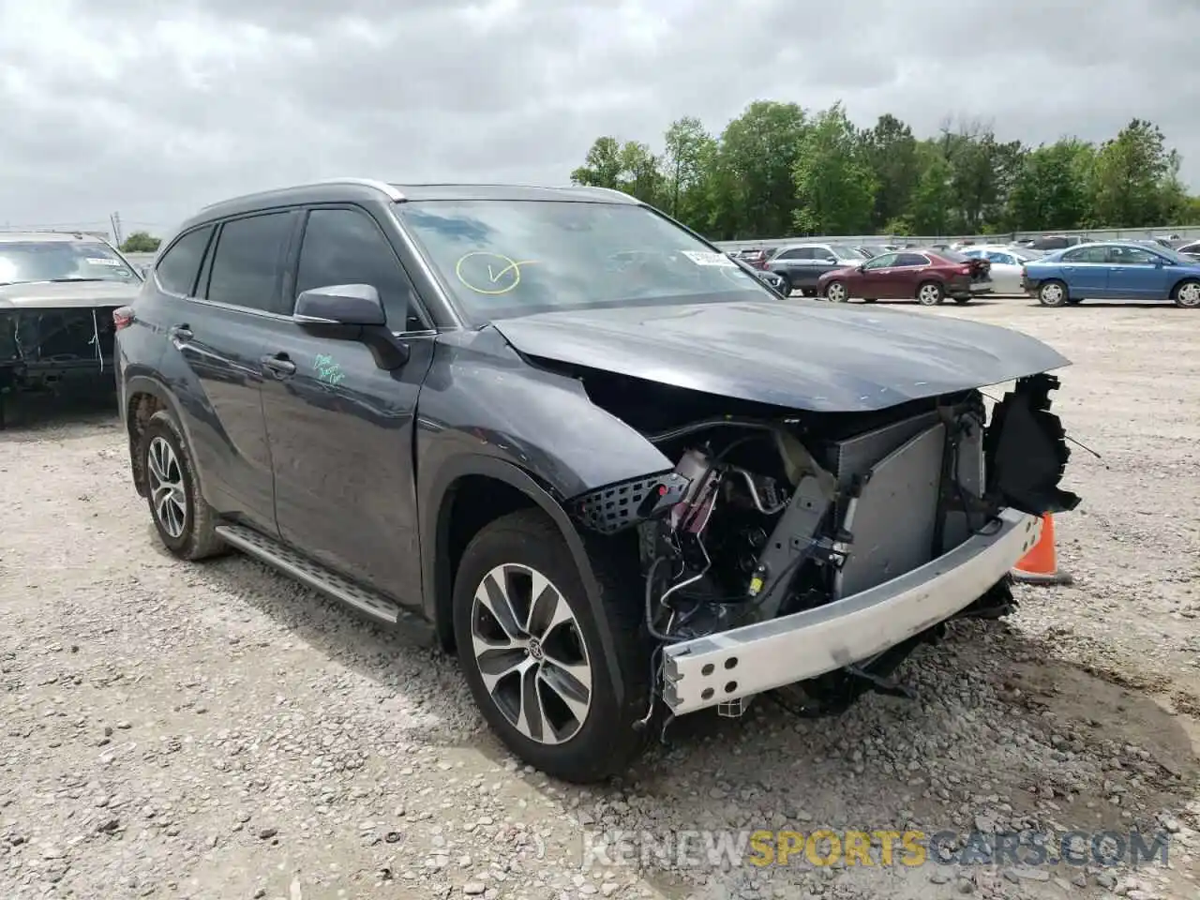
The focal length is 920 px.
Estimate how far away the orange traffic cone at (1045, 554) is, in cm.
441.4
